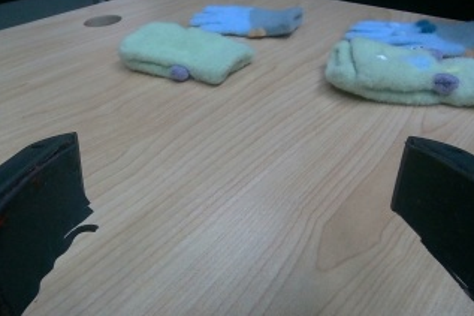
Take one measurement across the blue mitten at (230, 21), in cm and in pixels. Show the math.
Physical size ~ 12.8 cm
Endpoints: (190, 21), (301, 21)
Apparent size = 301 - 190 = 111 px
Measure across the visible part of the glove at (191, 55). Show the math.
Physical size ~ 10.8 cm
Endpoints: (124, 40), (239, 67)
Apparent size = sqrt((239 - 124)**2 + (67 - 40)**2) = 118 px
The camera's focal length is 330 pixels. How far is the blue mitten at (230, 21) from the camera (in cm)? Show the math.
Distance from the camera = focal length * physical size / apparent size = 330 * 12.8 / 111 = 38.1 cm
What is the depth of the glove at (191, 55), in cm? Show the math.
Distance from the camera = focal length * physical size / apparent size = 330 * 10.8 / 118 = 30.2 cm
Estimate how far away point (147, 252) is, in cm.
14.7
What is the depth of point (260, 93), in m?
0.255
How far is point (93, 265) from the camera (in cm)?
14.3
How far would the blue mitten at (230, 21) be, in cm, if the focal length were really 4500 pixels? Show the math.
Distance from the camera = focal length * physical size / apparent size = 4500 * 12.8 / 111 = 518.9 cm
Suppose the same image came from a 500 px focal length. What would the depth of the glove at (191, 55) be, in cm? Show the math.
Distance from the camera = focal length * physical size / apparent size = 500 * 10.8 / 118 = 45.8 cm
